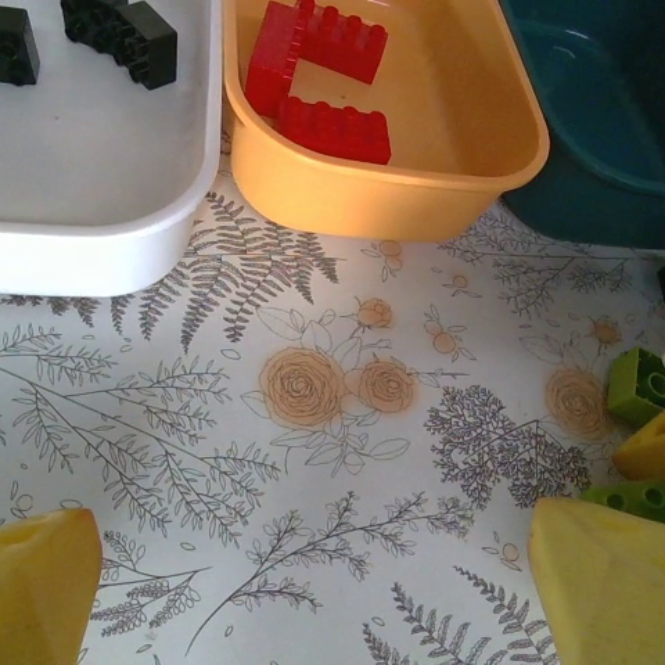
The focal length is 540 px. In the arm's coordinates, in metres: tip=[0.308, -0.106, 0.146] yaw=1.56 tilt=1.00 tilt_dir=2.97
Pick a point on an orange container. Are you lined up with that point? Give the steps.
Orange container: pixel (452, 89)
Going straight down, the gripper lands at: (233, 595)
Error right in the image ≈ 0.123 m
Error up in the image ≈ 0.295 m
Image right, in the arm's axes = (cos(yaw), sin(yaw)) = (cos(1.56), sin(1.56)) = (0.011, 1.000)
Image up, in the arm's axes = (-sin(yaw), cos(yaw)) = (-1.000, 0.011)
Move = error right × image right + error up × image up = 0.123 × (0.011, 1.000) + 0.295 × (-1.000, 0.011) = (-0.294, 0.126) m
New position = tip + move = (0.308, -0.106) + (-0.294, 0.126) = (0.014, 0.020) m
Length of the move = √((-0.294)² + 0.126²) = 0.320 m
Lined up (within 0.02 m)? 0.320 ≥ 0.02, so no
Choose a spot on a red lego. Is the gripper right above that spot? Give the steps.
Red lego: pixel (347, 132)
Going straight down, the gripper lands at: (233, 595)
Error right in the image ≈ 0.046 m
Error up in the image ≈ 0.227 m
Image right, in the arm's axes = (cos(yaw), sin(yaw)) = (cos(1.56), sin(1.56)) = (0.011, 1.000)
Image up, in the arm's axes = (-sin(yaw), cos(yaw)) = (-1.000, 0.011)
Move = error right × image right + error up × image up = 0.046 × (0.011, 1.000) + 0.227 × (-1.000, 0.011) = (-0.226, 0.048) m
New position = tip + move = (0.308, -0.106) + (-0.226, 0.048) = (0.082, -0.058) m
Length of the move = √((-0.226)² + 0.048²) = 0.231 m
Lined up (within 0.02 m)? 0.231 ≥ 0.02, so no
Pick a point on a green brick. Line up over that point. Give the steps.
Green brick: pixel (646, 499)
Going straight down, the gripper lands at: (233, 595)
Error right in the image ≈ 0.172 m
Error up in the image ≈ 0.035 m
Image right, in the arm's axes = (cos(yaw), sin(yaw)) = (cos(1.56), sin(1.56)) = (0.011, 1.000)
Image up, in the arm's axes = (-sin(yaw), cos(yaw)) = (-1.000, 0.011)
Move = error right × image right + error up × image up = 0.172 × (0.011, 1.000) + 0.035 × (-1.000, 0.011) = (-0.033, 0.172) m
New position = tip + move = (0.308, -0.106) + (-0.033, 0.172) = (0.275, 0.066) m
Length of the move = √((-0.033)² + 0.172²) = 0.175 m
Already lined up (within 0.02 m)? 0.175 ≥ 0.02, so no
